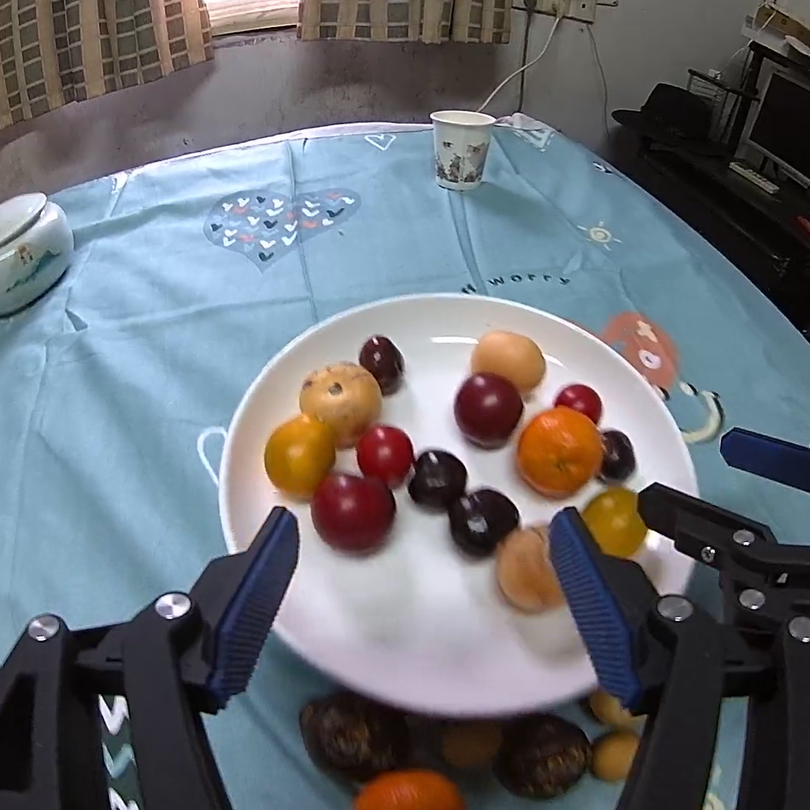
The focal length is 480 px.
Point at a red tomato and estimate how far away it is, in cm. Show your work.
Pixel: (385, 452)
Edges: (358, 441), (411, 466)
Size in pixels = sqrt((411 - 358)**2 + (466 - 441)**2) = 59 px
Actual size ~ 3.0 cm
Distance = focal length * actual size / size in pixels = 480 * 3.0 / 59 = 24.4 cm
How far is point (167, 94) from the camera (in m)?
0.795
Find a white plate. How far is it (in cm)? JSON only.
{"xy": [411, 623], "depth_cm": 20.5}
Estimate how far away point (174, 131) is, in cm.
86.6
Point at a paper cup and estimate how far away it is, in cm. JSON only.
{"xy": [462, 135], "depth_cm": 45.5}
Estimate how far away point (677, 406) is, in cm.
31.0
